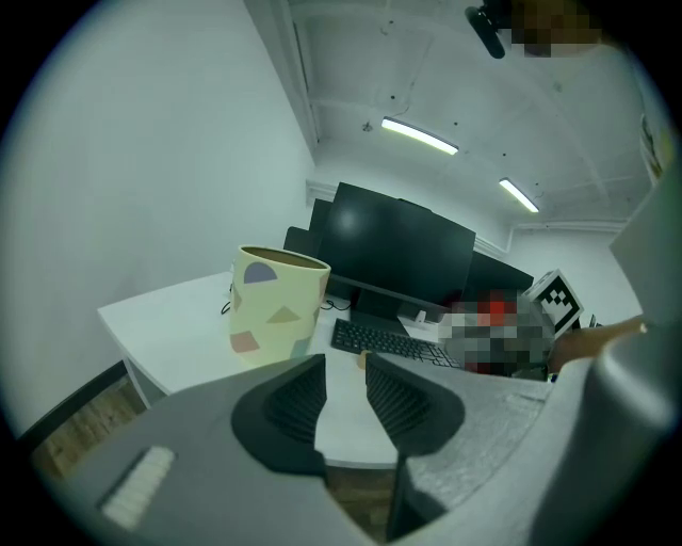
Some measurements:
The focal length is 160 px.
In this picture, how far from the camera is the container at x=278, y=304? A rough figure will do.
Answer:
About 22 cm from the camera.
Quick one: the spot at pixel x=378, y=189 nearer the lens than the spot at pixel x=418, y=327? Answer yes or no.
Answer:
no
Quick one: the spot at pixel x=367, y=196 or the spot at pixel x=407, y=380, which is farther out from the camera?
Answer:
Probably the spot at pixel x=367, y=196.
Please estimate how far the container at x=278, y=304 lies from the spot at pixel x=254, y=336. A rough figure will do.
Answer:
The distance is about 7 cm.
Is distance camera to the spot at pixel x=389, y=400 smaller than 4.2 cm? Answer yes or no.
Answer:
no
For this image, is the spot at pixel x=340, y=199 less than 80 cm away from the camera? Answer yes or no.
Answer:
yes
